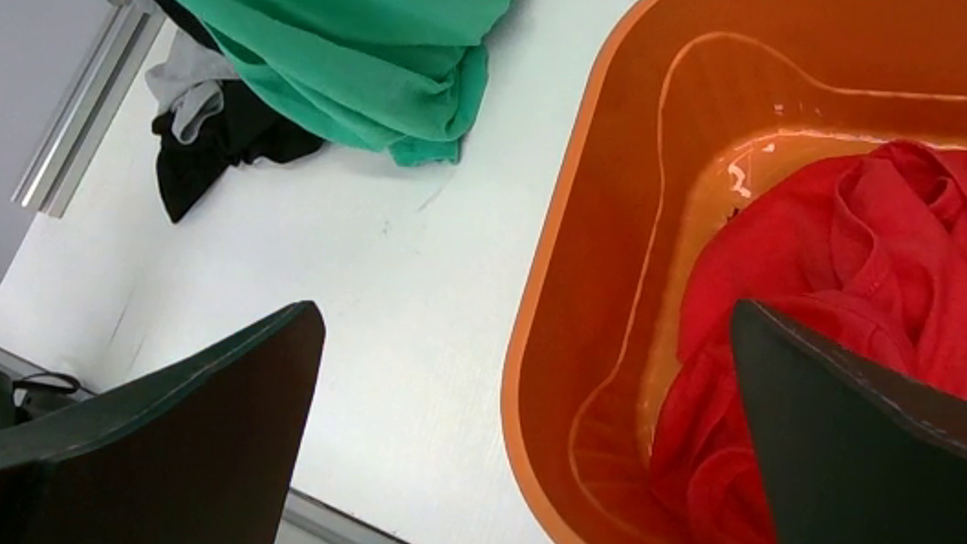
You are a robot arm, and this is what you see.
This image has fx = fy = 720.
to get centred horizontally in the frame, the orange basket at (x=781, y=55) needs to go left.
Left/right direction to push the orange basket at (x=781, y=55) to the red cloth at (x=953, y=266): right.
Considering only the image's vertical axis, the way the orange basket at (x=781, y=55) lies from the red cloth at (x=953, y=266) is up.
